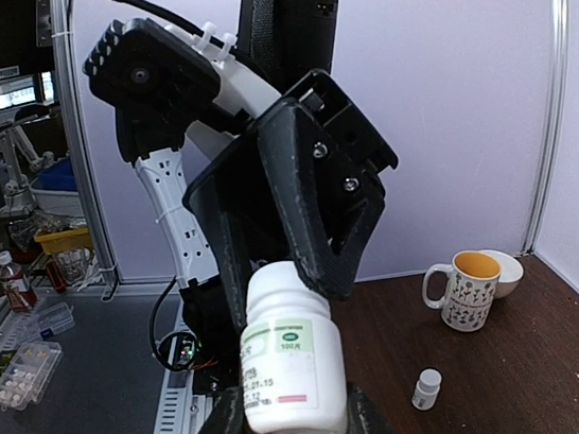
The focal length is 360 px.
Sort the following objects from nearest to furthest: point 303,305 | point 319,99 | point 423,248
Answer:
point 303,305, point 319,99, point 423,248

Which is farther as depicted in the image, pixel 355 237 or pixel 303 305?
pixel 355 237

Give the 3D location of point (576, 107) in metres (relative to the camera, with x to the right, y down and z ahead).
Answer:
(0.641, -0.241, 0.599)

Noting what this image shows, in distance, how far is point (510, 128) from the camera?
0.682 metres

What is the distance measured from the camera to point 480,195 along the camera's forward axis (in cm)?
74.0

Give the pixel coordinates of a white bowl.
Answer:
(506,271)

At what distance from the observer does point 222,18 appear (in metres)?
0.537

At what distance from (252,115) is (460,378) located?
507mm

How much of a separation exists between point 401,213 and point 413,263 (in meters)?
0.136

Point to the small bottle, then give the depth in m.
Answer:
(426, 388), 0.412 m

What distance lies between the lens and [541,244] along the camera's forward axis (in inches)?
30.08

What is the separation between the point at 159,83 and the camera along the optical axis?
0.427ft

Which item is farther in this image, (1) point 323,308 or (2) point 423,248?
(2) point 423,248

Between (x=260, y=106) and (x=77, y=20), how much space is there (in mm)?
583

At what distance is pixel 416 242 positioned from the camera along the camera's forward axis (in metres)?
0.765

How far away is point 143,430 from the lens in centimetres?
40.9

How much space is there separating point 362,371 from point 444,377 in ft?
0.426

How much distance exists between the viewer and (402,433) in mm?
401

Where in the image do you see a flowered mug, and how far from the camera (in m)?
[465,290], 0.523 m

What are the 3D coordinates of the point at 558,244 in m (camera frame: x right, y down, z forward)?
(0.647, 0.069, 0.698)
